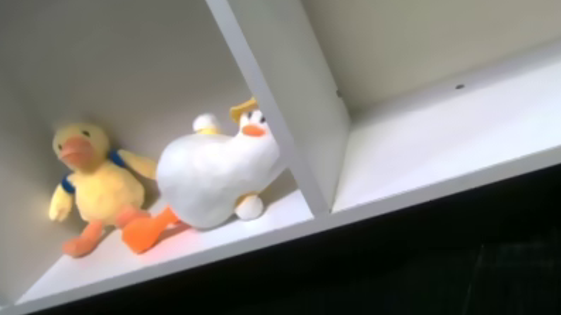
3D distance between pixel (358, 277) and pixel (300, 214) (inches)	4
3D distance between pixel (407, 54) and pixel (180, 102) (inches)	9
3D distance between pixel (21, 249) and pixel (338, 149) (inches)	12
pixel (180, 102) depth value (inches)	19
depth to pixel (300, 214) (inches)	13
